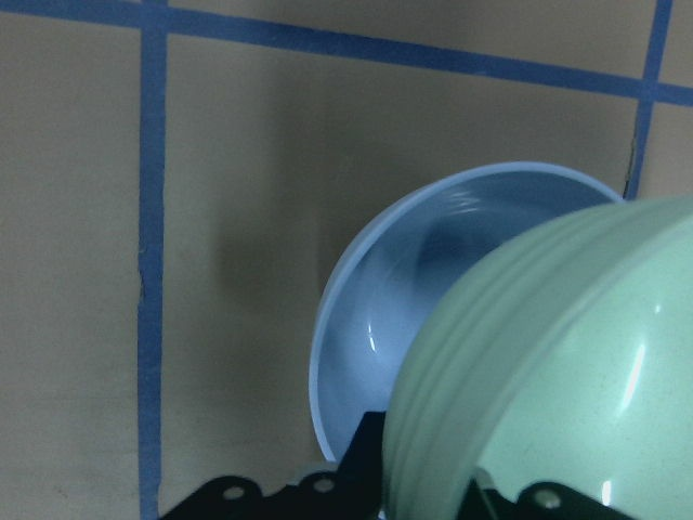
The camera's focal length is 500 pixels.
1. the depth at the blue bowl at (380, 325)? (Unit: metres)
0.234 m
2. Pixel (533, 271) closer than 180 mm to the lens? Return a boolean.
true
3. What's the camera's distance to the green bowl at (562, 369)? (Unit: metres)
0.172 m
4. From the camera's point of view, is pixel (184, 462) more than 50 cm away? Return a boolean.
false
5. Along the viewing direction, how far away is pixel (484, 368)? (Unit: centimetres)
10.8 cm
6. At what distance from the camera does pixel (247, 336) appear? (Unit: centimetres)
23.4 cm
